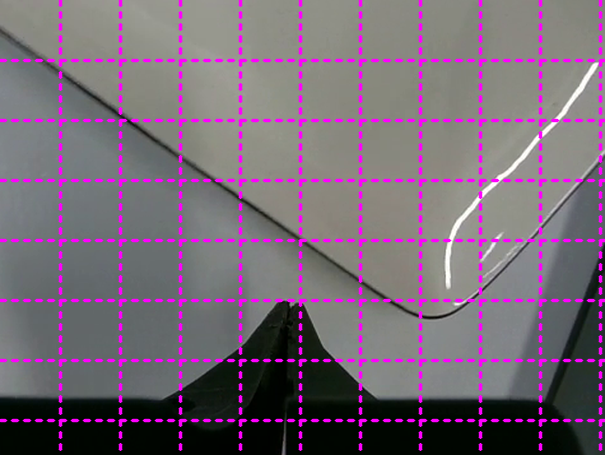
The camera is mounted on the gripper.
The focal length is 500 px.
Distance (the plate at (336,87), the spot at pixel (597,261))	17.6 centimeters.
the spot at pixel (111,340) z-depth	20.0 centimeters.
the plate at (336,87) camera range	18.6 centimeters.
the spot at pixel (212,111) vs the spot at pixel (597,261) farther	The spot at pixel (597,261).
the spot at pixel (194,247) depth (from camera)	19.4 centimeters.
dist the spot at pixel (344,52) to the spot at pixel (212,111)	5.2 centimeters.
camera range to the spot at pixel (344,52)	18.2 centimeters.
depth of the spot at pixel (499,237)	23.4 centimeters.
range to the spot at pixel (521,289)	25.3 centimeters.
